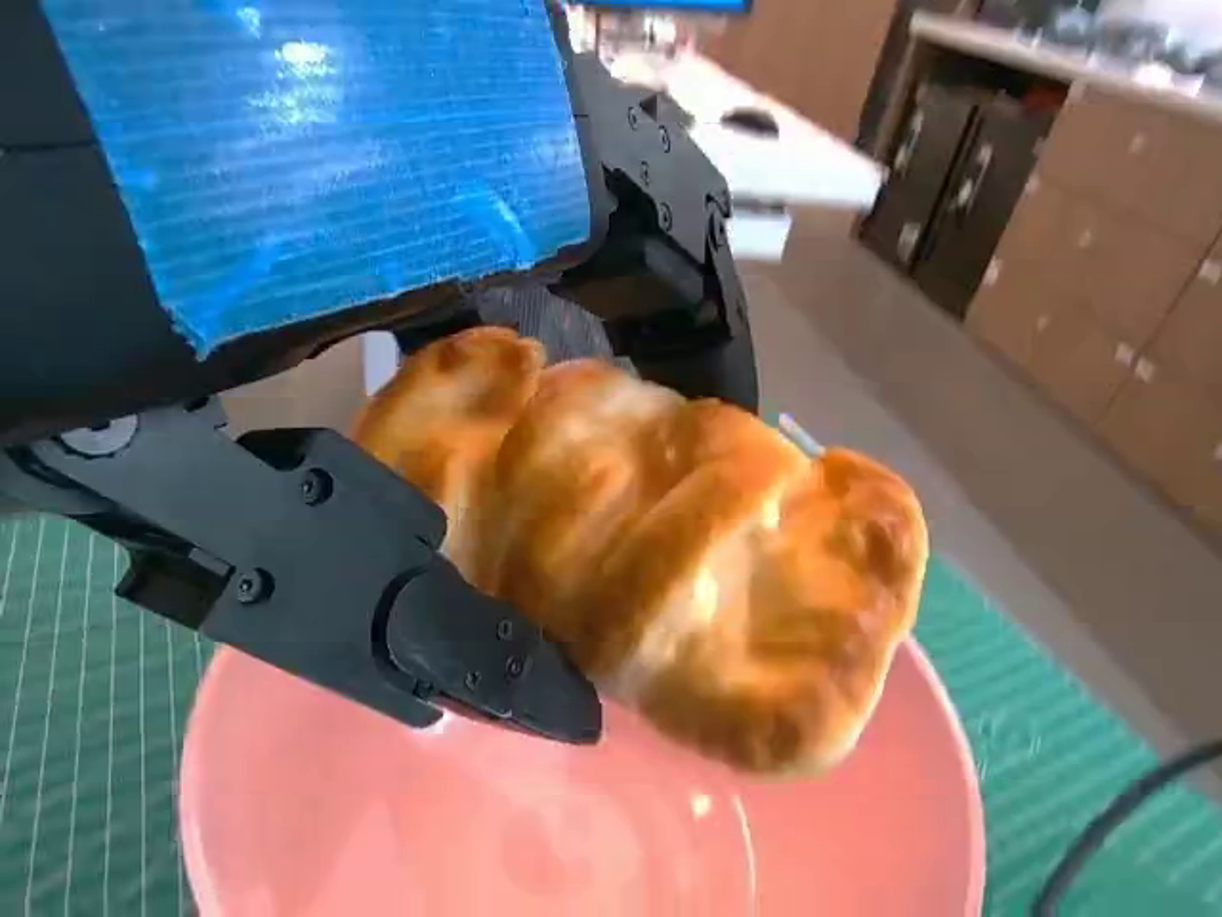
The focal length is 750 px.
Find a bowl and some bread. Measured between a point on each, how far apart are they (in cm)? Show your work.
Bowl: at (308, 820), depth: about 19.1 cm
Bread: at (669, 564), depth: about 11.4 cm
Difference across the image: about 11.6 cm
Depth difference = 19.1 - 11.4 = 7.7 cm
Straight-line distance = sqrt(difference across the image^2 + depth difference^2) = sqrt(11.6^2 + 7.7^2) = 13.9 cm
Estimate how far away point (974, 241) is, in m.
2.425
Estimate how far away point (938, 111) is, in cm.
254.1
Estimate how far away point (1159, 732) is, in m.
1.256
